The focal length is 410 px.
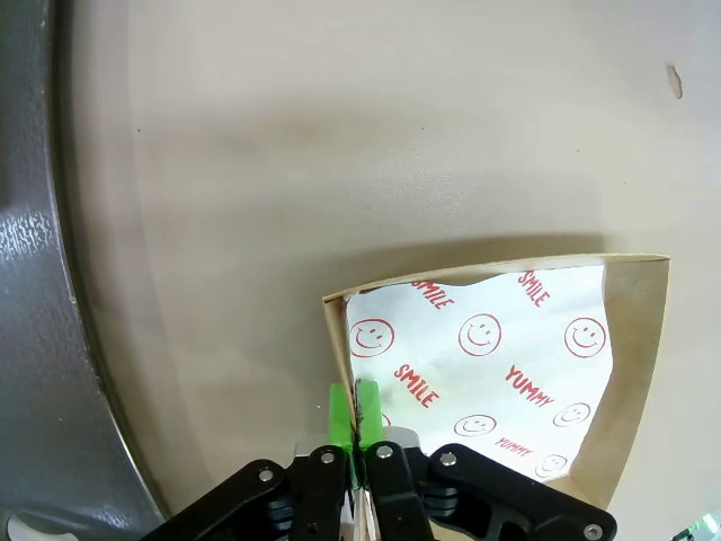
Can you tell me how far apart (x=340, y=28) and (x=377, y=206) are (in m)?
0.07

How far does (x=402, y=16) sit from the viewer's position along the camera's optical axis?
124mm

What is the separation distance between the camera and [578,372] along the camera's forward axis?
160mm

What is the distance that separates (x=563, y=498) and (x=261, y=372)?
0.12m

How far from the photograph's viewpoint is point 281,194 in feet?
0.46

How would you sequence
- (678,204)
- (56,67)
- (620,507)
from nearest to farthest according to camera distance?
(56,67) → (678,204) → (620,507)

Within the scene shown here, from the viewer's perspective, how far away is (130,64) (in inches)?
4.78

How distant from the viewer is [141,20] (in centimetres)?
11.7

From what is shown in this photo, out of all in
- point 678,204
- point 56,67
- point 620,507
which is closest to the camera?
point 56,67

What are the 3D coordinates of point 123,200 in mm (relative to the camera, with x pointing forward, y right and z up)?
(136, -90, 29)

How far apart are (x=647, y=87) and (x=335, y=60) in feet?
0.44

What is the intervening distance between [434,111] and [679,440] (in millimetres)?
258

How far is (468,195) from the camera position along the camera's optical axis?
0.14 meters

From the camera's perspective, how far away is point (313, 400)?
16.5 cm

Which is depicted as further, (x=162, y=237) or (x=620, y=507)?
(x=620, y=507)

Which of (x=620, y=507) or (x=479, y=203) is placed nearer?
(x=479, y=203)

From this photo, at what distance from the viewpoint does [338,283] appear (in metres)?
0.15

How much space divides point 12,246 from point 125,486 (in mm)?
135

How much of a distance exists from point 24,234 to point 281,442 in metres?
0.15

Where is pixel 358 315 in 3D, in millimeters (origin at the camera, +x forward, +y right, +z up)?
(147, 0, -14)

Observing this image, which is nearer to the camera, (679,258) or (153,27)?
(153,27)

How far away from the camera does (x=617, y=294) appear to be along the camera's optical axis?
14.9 centimetres

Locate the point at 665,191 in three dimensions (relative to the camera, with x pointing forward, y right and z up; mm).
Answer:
(147, 140, 39)
